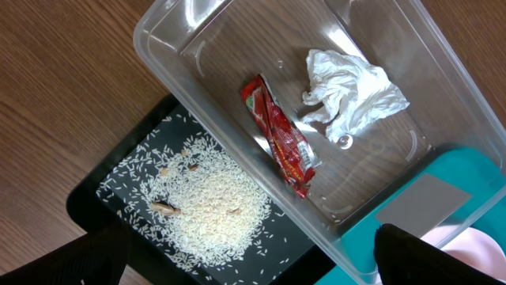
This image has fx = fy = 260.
**Relative to the gripper, how far over to the left or right is the black tray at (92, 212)?**
left by 189 mm

**Estimate the straight-line distance from the gripper tips to the tissue.**
197 mm

**fingertips—the red snack wrapper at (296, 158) distance?**
196 mm

**How much more must the gripper move forward for its fingers to be level with the black tray?**
159 mm

